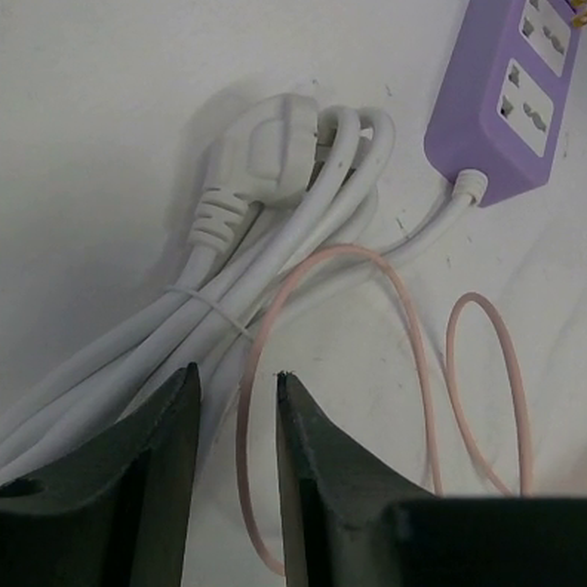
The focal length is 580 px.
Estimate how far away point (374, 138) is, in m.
0.184
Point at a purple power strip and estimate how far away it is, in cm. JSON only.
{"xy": [518, 40], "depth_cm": 25.3}
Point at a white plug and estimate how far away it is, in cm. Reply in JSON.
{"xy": [264, 156], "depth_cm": 17.0}
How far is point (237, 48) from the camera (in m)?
0.209
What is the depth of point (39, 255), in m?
0.163
